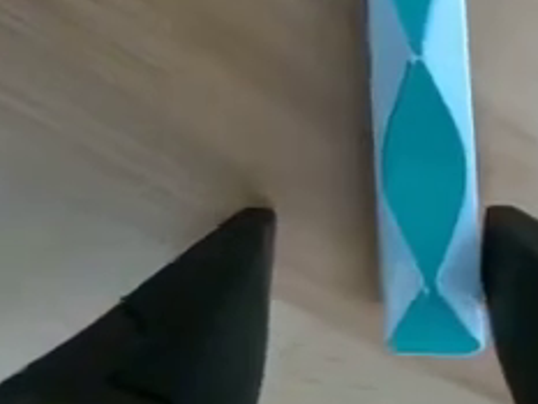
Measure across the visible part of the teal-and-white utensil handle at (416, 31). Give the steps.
Physical span: about 1.0 cm
Endpoints: (370, 34), (465, 28)
Apparent span = sqrt((465 - 370)^2 + (34 - 28)^2) = 95 px
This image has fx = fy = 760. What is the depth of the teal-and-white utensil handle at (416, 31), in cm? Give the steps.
Distance from the camera = focal length * physical span / apparent span = 760 * 1.0 / 95 = 8.0 cm
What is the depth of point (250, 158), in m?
0.10
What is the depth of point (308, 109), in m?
0.10
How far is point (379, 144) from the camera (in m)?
0.09
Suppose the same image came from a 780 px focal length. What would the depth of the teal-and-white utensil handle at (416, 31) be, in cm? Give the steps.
Distance from the camera = focal length * physical span / apparent span = 780 * 1.0 / 95 = 8.2 cm
